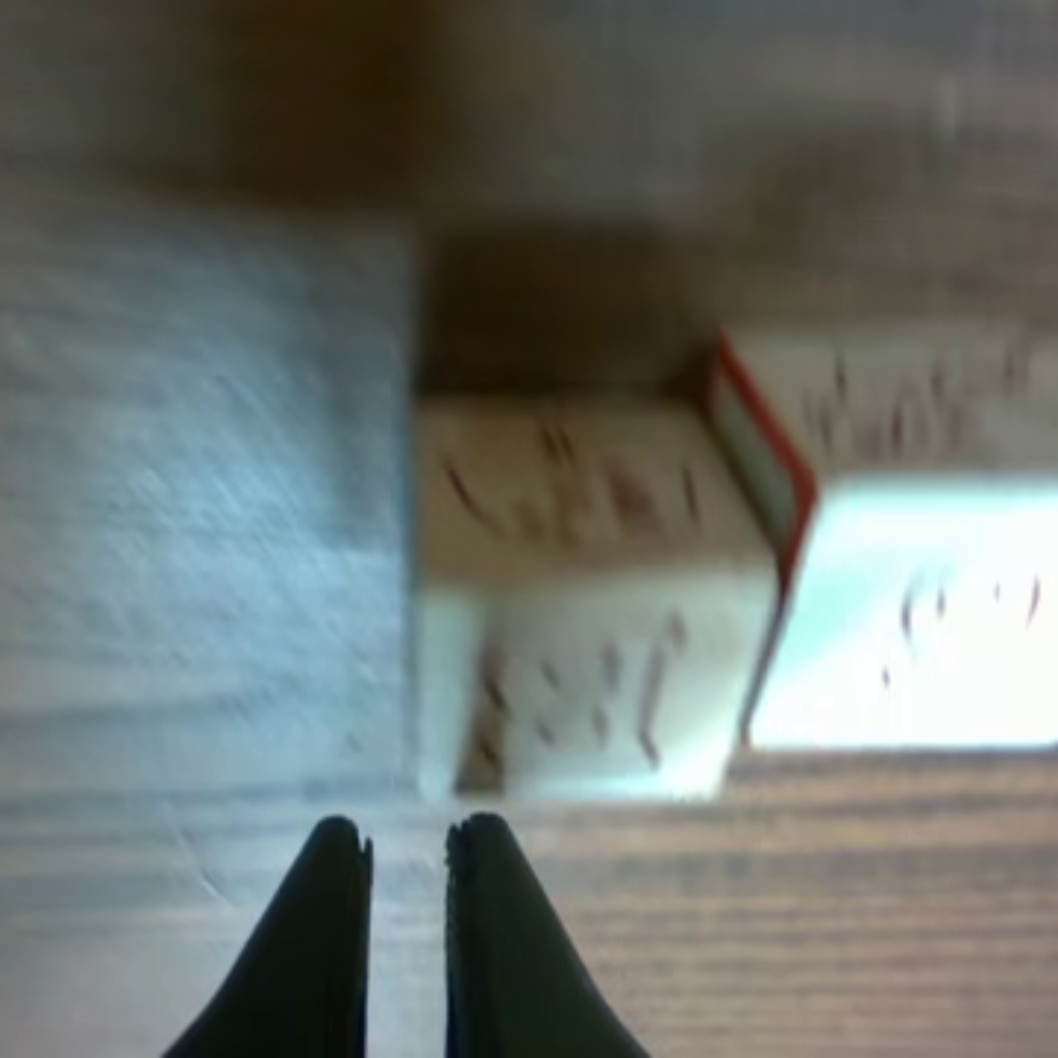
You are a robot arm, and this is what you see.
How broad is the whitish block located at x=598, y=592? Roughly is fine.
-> 1 inch
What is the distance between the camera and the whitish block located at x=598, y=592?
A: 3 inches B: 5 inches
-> A
